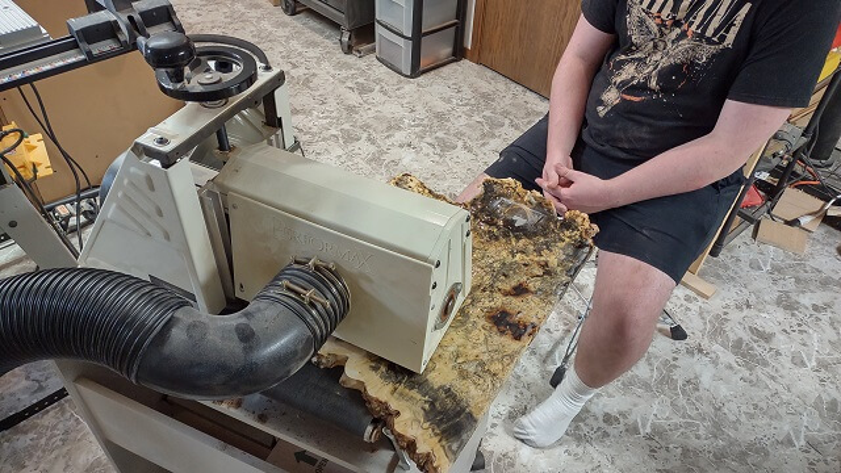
Prompt: i wonder if the white sock at column 553, row 413 is wider than 0.05 m
(yes/no)
Response: yes

